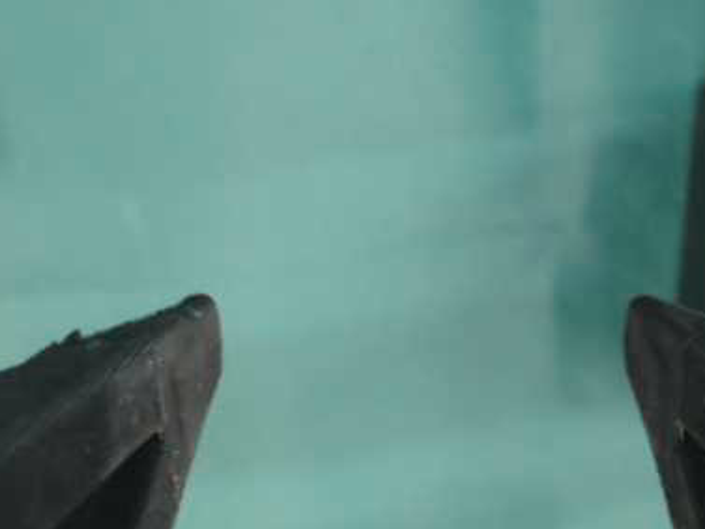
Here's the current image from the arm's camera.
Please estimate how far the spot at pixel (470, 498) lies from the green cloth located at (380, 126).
0.158 m
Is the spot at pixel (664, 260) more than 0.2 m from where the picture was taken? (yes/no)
yes
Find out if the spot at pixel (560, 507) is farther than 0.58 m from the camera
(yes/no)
no
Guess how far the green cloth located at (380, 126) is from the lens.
0.375 m
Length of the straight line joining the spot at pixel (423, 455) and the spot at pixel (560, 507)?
0.064 m
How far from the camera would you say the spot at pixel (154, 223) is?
0.382 m
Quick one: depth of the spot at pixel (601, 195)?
0.397 m
